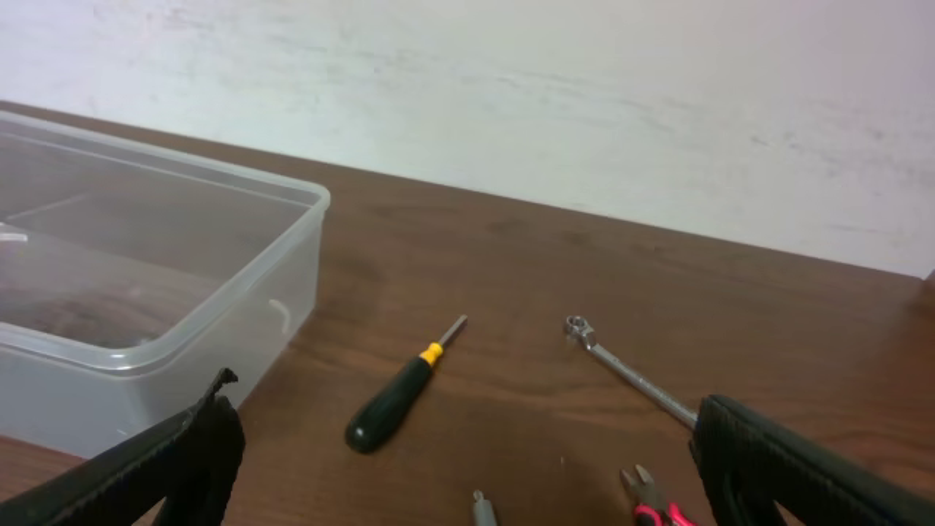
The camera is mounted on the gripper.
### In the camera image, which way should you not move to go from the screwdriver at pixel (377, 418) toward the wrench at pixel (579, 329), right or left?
left

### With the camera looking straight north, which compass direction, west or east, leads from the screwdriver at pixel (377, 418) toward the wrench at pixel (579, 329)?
east

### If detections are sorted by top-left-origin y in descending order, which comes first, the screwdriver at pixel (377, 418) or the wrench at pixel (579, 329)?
the screwdriver

